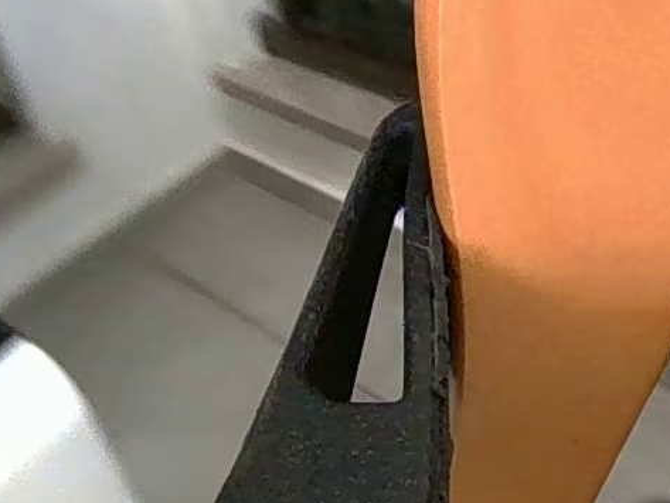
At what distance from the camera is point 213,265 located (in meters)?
1.67

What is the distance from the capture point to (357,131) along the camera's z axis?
1.41 metres

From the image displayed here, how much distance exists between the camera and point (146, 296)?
165.0cm

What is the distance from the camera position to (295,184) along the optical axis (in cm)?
168.7

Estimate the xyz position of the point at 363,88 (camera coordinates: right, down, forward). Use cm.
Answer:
(4.9, -26.1, 146.9)

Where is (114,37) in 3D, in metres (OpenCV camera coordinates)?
(-0.350, -0.350, 1.549)

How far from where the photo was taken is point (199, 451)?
4.603 ft

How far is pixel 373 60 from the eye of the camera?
1439 mm

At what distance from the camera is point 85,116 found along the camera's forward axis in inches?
62.36

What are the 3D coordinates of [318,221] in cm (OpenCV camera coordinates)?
(-2.3, -5.6, 167.9)

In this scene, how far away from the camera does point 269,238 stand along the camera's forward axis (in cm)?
168.2

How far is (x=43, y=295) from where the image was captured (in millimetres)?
1680
